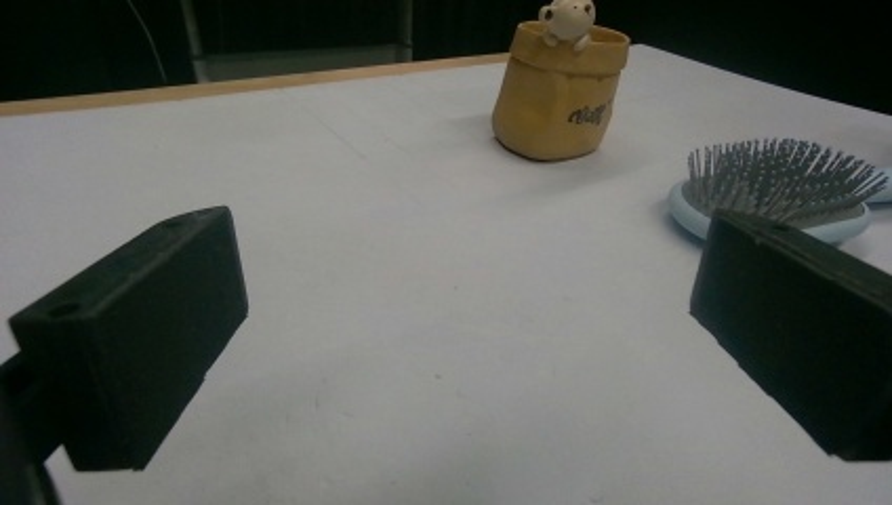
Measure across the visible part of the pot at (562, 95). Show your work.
Physical size ≈ 7.5 cm
Edge pixels: (507, 64), (615, 95)
Apparent size = sqrt((615 - 507)^2 + (95 - 64)^2) = 112 px
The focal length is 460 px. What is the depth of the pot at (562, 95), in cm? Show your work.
Distance = focal length * physical size / apparent size = 460 * 7.5 / 112 = 30.8 cm
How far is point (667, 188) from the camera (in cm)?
29.9
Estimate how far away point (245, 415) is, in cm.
14.4
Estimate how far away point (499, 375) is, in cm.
16.5
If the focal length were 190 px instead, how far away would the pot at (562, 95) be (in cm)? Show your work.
Distance = focal length * physical size / apparent size = 190 * 7.5 / 112 = 12.7 cm
